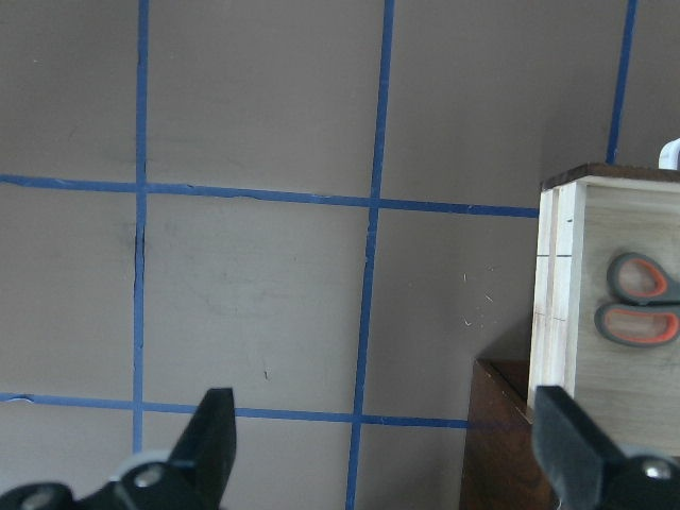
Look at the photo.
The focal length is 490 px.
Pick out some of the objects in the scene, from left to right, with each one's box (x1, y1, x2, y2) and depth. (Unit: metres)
- dark brown wooden box: [460, 360, 559, 510]; 0.451 m
- wooden drawer: [528, 165, 680, 456]; 0.394 m
- gray and orange scissors: [595, 253, 680, 347]; 0.400 m

